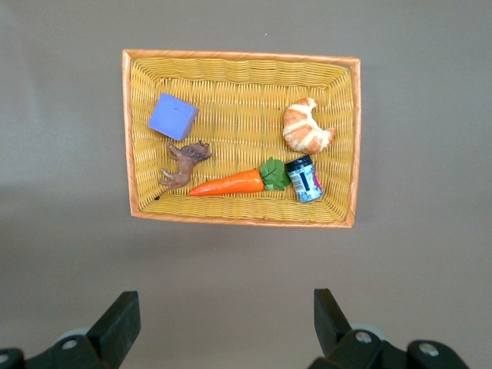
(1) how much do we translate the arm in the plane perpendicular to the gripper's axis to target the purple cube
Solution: Move 11.1 centimeters left and 13.5 centimeters up.
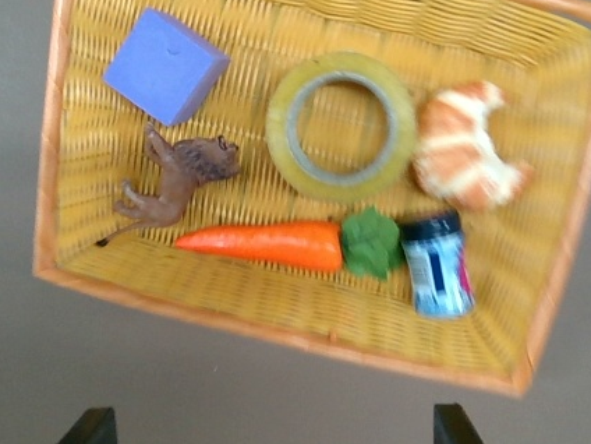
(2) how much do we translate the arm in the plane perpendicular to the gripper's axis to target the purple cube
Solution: Move 9.2 centimeters left and 13.9 centimeters up.
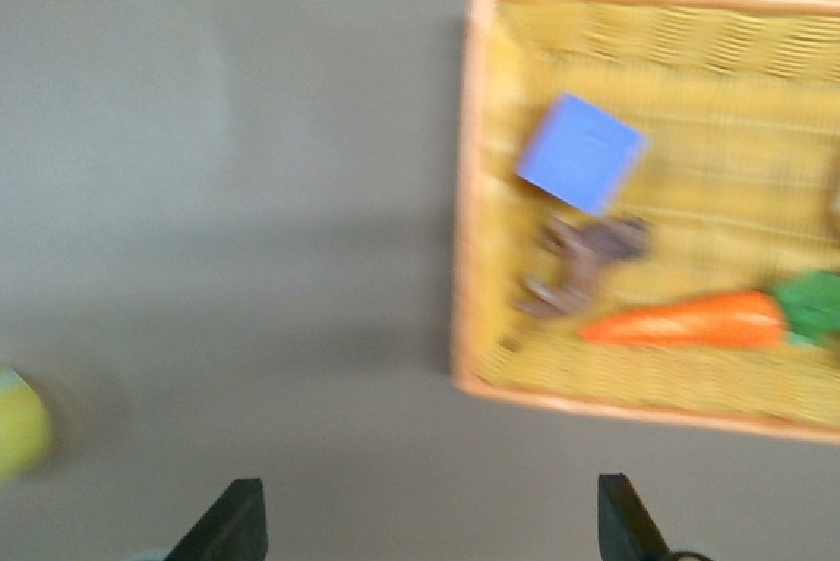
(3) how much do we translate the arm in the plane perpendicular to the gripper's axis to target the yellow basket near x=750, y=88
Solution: Move 21.8 centimeters right and 16.9 centimeters up.
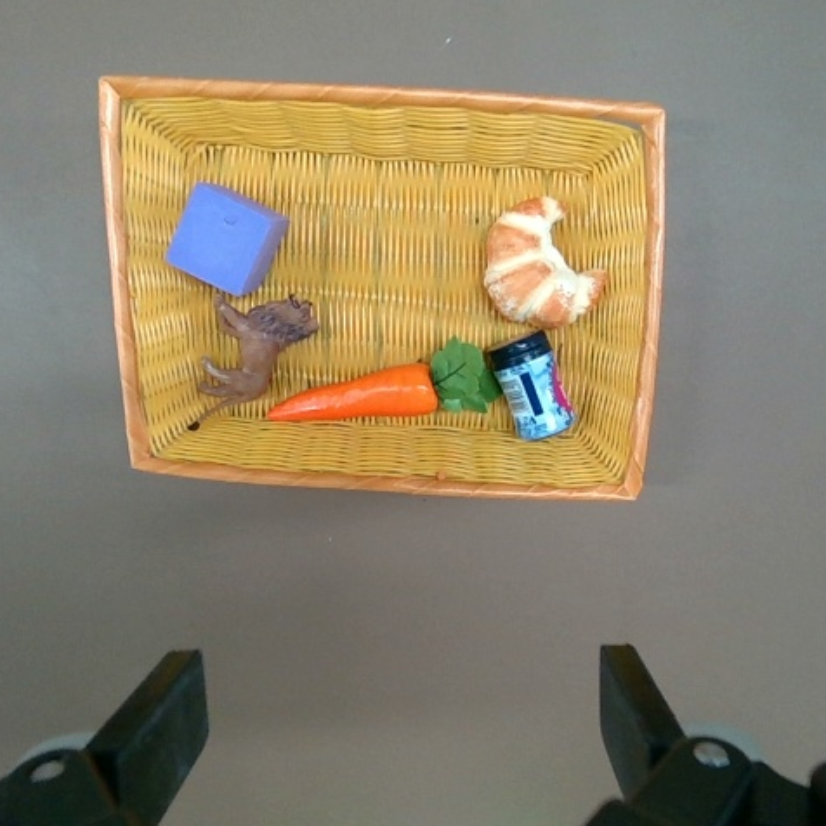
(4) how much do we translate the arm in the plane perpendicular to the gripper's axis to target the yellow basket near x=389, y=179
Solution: Move 3.3 centimeters left and 20.0 centimeters up.
